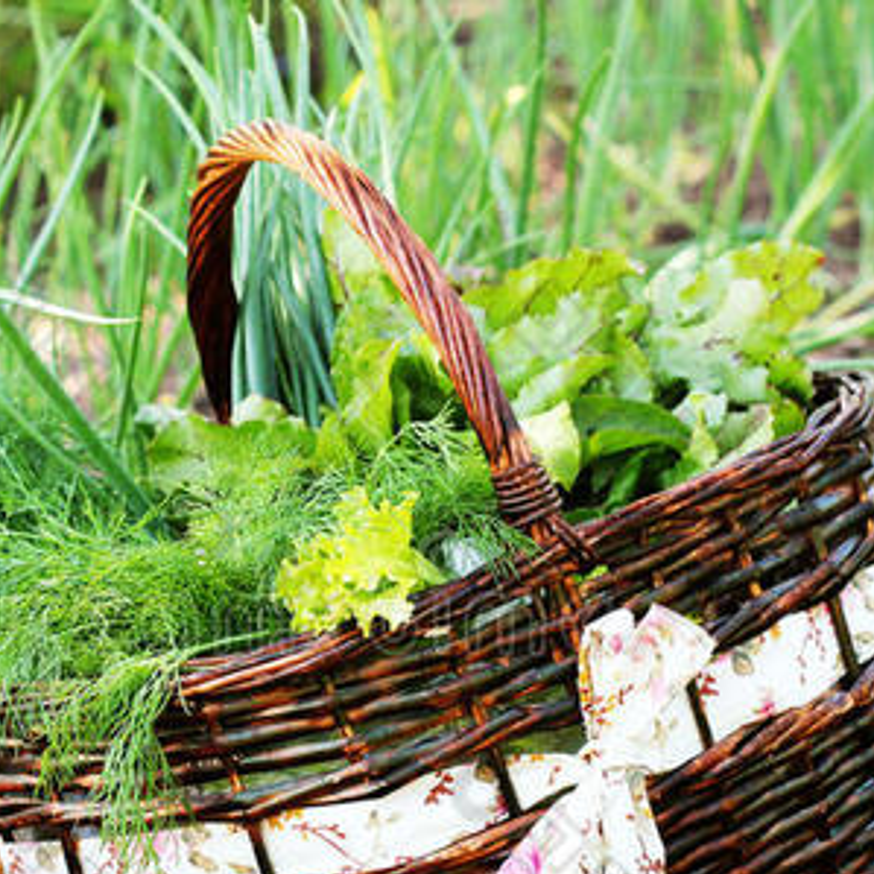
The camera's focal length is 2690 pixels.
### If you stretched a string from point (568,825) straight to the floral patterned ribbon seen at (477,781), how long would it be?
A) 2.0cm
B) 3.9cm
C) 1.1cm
B

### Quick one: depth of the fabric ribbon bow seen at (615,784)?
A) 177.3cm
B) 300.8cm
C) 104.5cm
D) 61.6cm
C

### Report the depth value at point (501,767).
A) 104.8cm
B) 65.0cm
A

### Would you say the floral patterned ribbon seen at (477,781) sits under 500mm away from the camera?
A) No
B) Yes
A

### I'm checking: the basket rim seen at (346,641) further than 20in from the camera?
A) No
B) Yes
B

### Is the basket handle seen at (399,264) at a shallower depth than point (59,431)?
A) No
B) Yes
B

